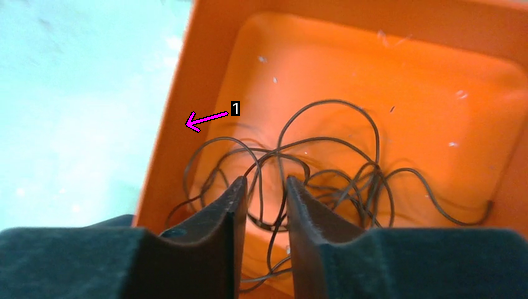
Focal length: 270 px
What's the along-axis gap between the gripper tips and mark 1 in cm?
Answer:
About 4.0 cm.
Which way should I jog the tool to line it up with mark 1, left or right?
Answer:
Left.
